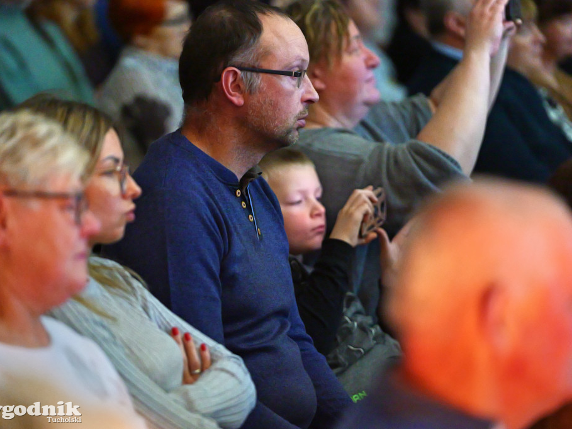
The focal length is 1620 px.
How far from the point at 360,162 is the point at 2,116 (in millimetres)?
2288

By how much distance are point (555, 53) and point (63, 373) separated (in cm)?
564

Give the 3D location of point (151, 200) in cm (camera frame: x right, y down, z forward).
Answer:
(-26, -3, 308)

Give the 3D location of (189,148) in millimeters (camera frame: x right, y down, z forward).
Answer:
(-195, -132, 3256)

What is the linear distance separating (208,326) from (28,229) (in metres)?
0.89

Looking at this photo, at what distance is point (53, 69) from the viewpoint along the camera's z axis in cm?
595

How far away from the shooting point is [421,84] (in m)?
6.20

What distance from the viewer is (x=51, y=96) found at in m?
2.67

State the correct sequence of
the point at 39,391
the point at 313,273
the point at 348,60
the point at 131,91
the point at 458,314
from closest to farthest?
the point at 458,314 → the point at 39,391 → the point at 313,273 → the point at 348,60 → the point at 131,91

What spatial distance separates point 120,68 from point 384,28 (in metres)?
2.29

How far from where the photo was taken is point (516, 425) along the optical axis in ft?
6.16

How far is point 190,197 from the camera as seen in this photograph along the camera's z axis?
308 centimetres

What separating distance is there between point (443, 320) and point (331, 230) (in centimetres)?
282

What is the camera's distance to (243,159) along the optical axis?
133 inches

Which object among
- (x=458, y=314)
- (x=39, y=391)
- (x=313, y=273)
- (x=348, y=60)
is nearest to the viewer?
(x=458, y=314)

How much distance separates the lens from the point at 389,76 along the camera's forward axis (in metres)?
7.52

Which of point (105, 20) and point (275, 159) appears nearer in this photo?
point (275, 159)

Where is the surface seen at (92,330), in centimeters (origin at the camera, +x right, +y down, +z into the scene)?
(-28, 17, 237)

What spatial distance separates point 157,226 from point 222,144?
0.41 metres

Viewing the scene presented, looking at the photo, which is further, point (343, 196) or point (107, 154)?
point (343, 196)

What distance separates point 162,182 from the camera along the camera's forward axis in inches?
122

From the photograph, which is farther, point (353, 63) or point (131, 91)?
point (131, 91)

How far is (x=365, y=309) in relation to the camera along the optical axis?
449 cm
